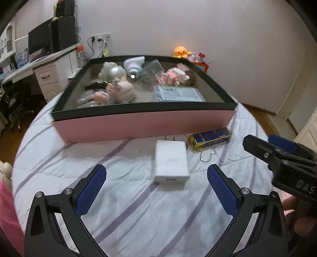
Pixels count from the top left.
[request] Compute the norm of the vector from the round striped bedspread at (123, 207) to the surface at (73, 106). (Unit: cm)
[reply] 18.1
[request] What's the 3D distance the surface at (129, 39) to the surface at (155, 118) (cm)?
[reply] 131.4
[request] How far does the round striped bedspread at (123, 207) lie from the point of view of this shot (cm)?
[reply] 10.6
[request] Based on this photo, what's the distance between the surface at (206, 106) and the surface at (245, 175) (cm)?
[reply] 12.4
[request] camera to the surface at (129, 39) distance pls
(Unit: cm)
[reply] 101.1
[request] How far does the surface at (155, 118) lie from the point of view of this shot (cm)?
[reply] 15.1
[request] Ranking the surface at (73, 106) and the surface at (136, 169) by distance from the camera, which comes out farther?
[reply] surface at (73, 106)
